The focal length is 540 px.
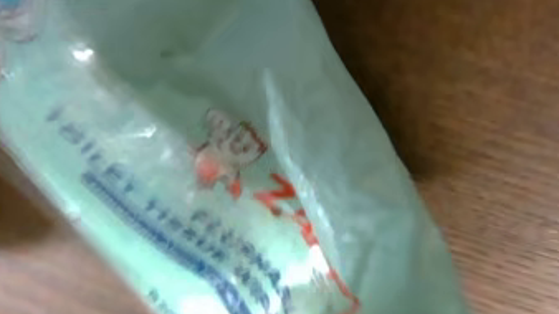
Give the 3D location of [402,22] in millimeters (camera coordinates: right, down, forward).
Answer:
(24, -26, 104)

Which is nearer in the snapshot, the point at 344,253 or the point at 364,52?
the point at 344,253

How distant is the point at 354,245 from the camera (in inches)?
3.50

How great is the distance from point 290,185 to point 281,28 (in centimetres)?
2.7

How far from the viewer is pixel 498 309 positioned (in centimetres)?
11.8

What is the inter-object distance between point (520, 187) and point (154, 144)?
72 millimetres

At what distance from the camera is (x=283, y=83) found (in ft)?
0.301

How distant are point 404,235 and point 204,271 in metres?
0.035

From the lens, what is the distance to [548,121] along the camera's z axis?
0.099 metres

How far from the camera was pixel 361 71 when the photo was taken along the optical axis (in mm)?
110

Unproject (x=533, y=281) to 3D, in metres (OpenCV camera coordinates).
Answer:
(0.056, 0.028, 0.112)

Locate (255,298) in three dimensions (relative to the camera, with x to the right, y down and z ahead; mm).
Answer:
(-4, 25, 92)

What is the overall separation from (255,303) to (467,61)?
0.197 ft

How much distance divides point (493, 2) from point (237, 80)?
48 millimetres

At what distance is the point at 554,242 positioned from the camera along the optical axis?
107 mm

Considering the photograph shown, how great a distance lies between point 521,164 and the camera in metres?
0.104

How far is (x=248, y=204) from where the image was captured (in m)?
0.091

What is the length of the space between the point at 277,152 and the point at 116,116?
0.027m

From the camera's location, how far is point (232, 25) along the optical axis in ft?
0.307
